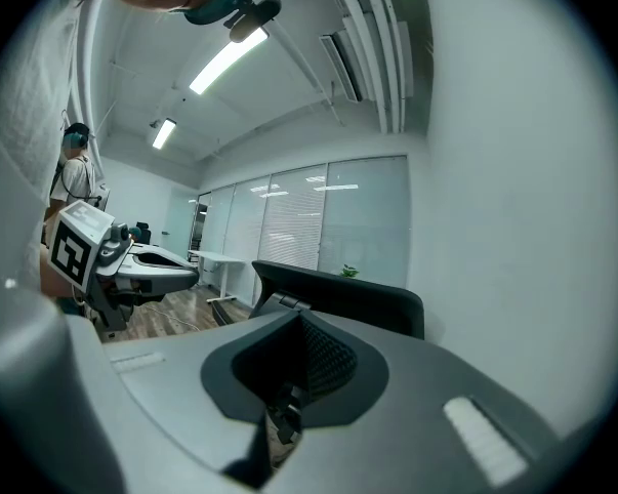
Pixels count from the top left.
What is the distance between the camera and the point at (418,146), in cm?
The point at (418,146) appears at a camera distance of 145 cm.

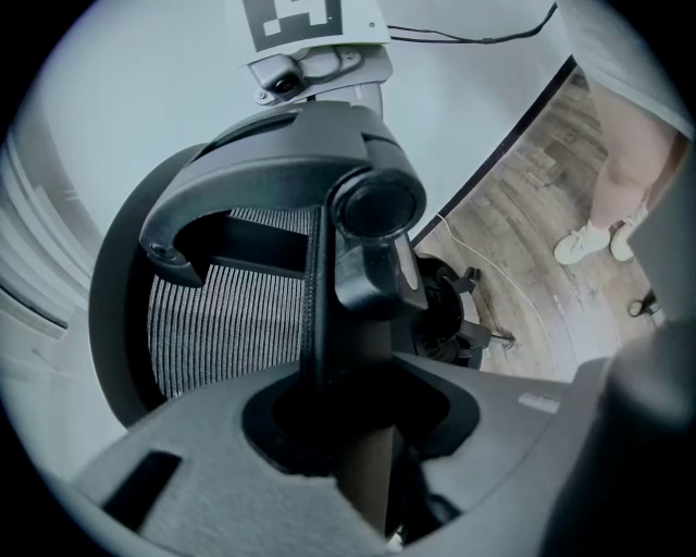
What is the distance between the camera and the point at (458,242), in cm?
The point at (458,242) appears at a camera distance of 85 cm.

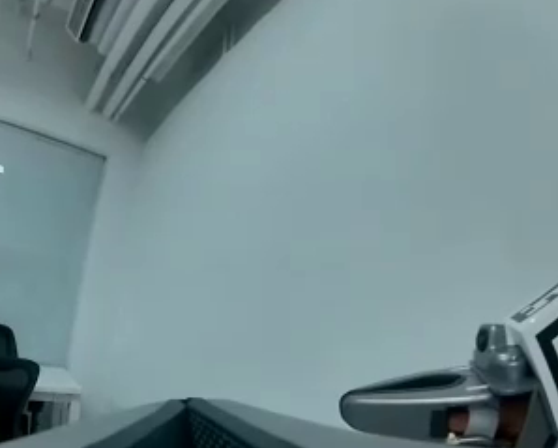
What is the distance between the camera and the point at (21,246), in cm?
The point at (21,246) appears at a camera distance of 124 cm.

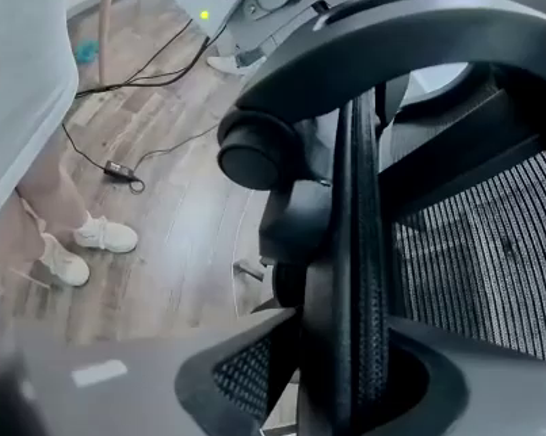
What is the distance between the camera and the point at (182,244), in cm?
The point at (182,244) appears at a camera distance of 84 cm.

